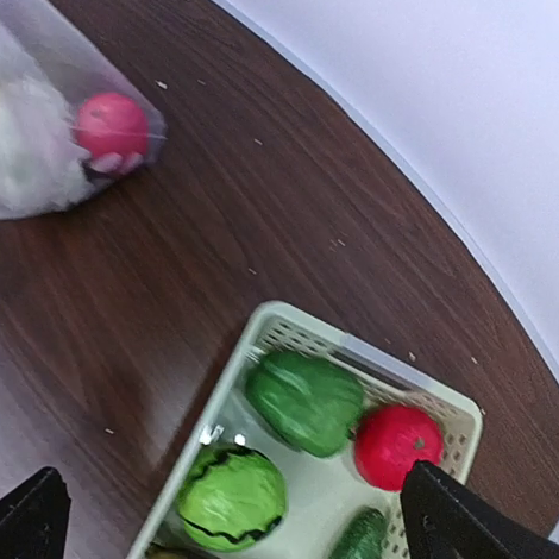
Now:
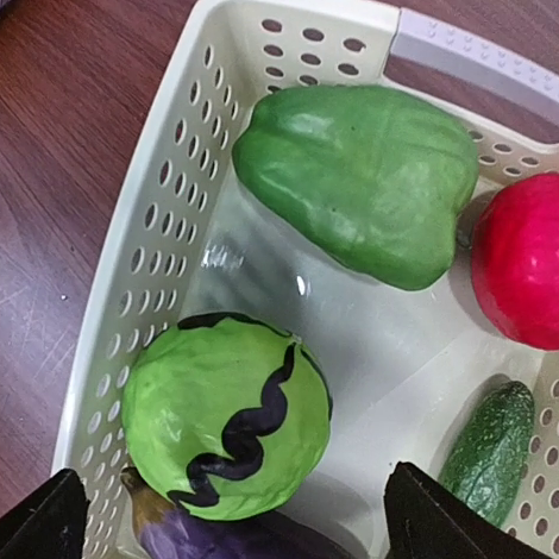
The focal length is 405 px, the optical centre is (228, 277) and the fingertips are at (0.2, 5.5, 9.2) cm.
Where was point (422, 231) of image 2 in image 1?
[331, 433]
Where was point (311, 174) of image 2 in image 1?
[287, 401]
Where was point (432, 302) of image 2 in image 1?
[329, 464]
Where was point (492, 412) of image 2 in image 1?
[359, 522]
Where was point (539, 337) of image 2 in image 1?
[386, 485]
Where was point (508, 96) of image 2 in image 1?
[385, 374]
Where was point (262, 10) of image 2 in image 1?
[283, 320]
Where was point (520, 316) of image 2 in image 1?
[376, 474]
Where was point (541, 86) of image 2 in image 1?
[403, 373]
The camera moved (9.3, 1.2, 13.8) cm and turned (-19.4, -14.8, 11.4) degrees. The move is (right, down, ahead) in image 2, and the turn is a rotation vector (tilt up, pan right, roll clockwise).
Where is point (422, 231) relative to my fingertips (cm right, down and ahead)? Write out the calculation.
In image 1: (331, 433)
Lens distortion: too large to triangulate
Depth by eye ≈ 11.6 cm
Right of the camera ≈ 6.1 cm
Down from the camera ≈ -1.5 cm
Offset = (right, down, depth) − fingertips = (6.1, -1.5, 11.6) − (0.2, 5.5, 9.2) = (5.9, -7.0, 2.4) cm
Is that point where the fingertips would close? no
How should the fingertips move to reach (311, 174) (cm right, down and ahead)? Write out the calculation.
In image 1: (287, 401)
Lens distortion: too large to triangulate
Depth by eye ≈ 12.7 cm
Right of the camera ≈ 2.7 cm
Down from the camera ≈ -3.4 cm
Offset = (right, down, depth) − fingertips = (2.7, -3.4, 12.7) − (0.2, 5.5, 9.2) = (2.5, -8.9, 3.5) cm
Is that point where the fingertips would close? no
